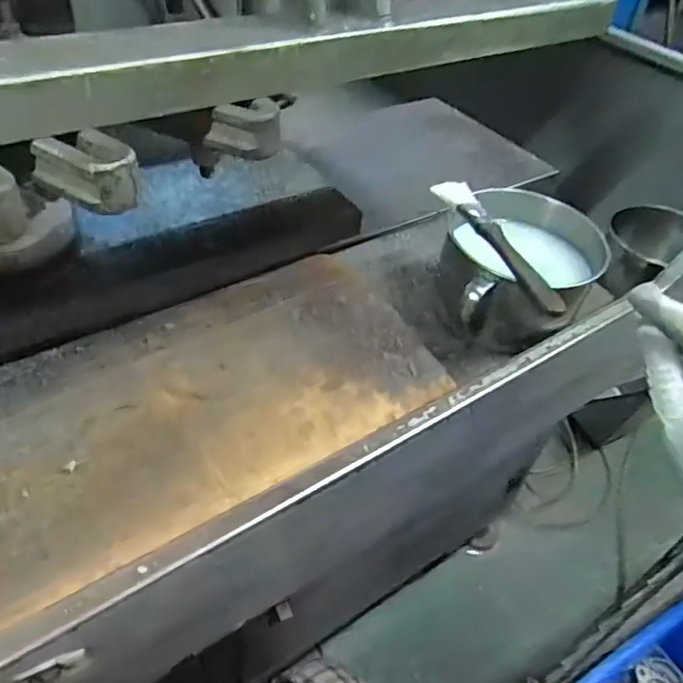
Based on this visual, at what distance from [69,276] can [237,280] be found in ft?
0.441

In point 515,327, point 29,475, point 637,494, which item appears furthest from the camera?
point 637,494

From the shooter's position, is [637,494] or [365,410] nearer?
[365,410]

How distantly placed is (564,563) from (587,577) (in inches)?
2.18

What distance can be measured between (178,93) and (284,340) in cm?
20.4

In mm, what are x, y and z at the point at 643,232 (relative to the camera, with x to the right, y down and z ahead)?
(432, -155, 872)

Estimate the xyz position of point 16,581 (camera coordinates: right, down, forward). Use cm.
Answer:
(-18.1, 13.4, 34.1)

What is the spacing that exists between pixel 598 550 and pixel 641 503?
0.462 metres

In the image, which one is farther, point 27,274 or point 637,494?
point 637,494

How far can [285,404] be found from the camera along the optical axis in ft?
1.450

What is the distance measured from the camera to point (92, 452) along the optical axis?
400 mm

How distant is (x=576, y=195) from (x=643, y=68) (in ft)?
0.774

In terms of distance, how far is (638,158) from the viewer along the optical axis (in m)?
0.850

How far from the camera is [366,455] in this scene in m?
0.408

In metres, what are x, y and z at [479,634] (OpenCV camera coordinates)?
(0.261, 0.553, 1.152)

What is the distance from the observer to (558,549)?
1365 mm

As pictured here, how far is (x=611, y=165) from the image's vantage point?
0.915 metres

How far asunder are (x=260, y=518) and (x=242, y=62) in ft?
0.875

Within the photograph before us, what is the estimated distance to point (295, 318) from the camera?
1.629 ft

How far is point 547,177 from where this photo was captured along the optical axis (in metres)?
0.789

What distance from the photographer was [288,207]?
54.0cm

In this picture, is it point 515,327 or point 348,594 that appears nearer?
point 515,327

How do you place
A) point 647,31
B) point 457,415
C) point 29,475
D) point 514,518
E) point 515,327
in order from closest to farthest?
point 29,475 → point 457,415 → point 515,327 → point 514,518 → point 647,31
